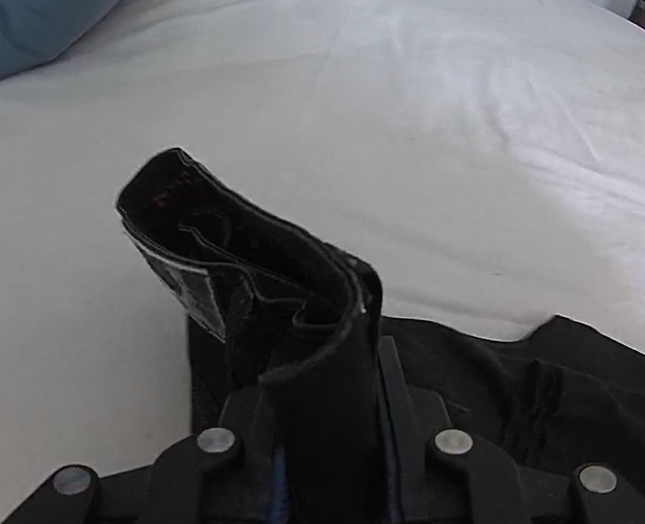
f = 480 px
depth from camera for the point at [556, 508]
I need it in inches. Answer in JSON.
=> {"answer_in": 2.7}
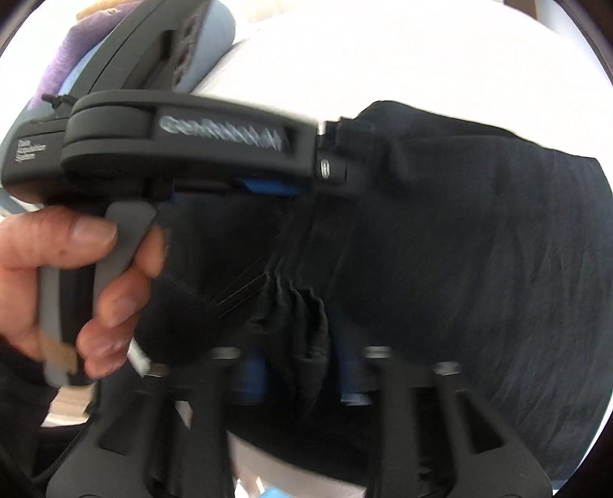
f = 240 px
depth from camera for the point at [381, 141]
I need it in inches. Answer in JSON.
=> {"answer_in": 5.7}
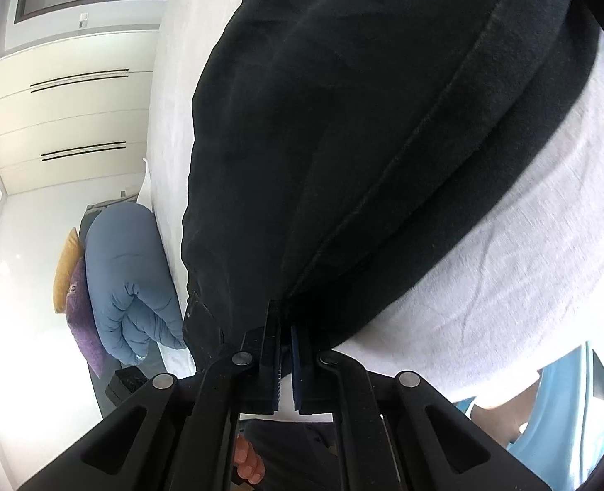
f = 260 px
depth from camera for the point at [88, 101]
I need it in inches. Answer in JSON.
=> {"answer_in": 55.3}
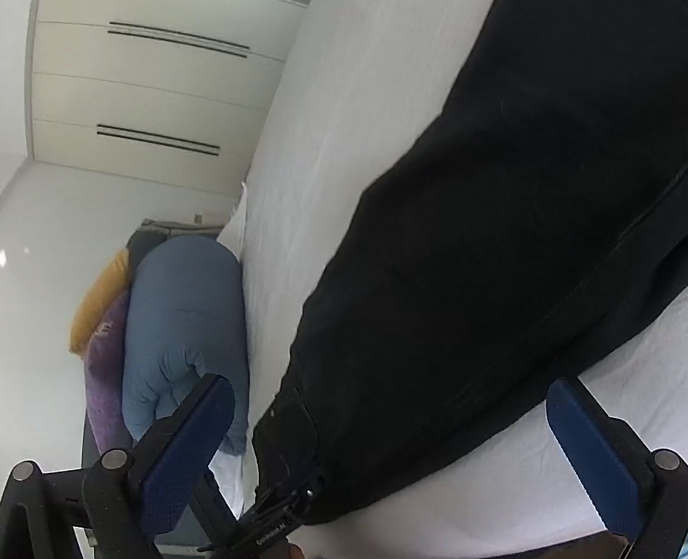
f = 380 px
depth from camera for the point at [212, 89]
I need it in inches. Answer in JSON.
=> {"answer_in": 87.8}
